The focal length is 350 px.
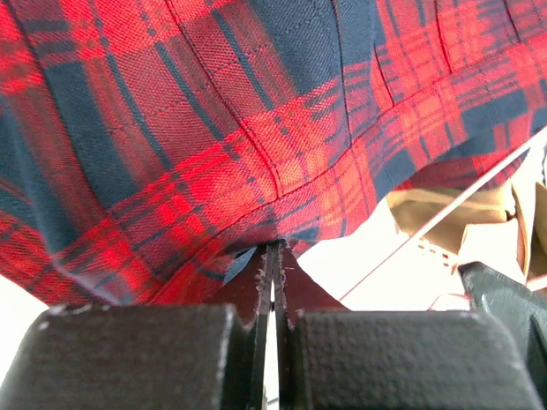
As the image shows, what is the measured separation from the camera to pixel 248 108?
12.2 cm

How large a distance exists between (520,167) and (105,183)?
27.7 cm

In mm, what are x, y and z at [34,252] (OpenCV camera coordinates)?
(-80, 16, 113)

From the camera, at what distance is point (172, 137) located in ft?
0.39

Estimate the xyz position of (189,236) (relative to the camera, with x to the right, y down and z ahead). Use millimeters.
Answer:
(-31, 11, 124)

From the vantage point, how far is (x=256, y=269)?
0.11 m

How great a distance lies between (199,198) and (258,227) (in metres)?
0.02

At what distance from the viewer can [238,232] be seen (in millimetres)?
126

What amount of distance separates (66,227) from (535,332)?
0.23 metres

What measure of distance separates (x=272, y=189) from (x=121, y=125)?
56 millimetres

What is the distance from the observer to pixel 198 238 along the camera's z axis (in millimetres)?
125

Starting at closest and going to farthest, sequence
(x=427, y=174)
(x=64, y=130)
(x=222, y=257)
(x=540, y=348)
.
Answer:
(x=64, y=130)
(x=222, y=257)
(x=540, y=348)
(x=427, y=174)

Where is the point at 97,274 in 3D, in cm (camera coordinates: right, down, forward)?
(-6.1, 2.4, 11.7)

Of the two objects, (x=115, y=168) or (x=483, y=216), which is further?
(x=483, y=216)

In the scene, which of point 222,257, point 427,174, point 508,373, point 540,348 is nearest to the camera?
point 508,373

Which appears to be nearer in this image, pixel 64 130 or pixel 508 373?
pixel 508 373

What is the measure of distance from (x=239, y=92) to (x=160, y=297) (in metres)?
0.08

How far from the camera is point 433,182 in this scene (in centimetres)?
25.5

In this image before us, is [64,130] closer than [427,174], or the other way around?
[64,130]

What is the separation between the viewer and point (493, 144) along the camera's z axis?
9.10 inches

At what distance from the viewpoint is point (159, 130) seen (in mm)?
117

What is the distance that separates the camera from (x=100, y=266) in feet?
0.38

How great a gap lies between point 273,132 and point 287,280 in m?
0.06
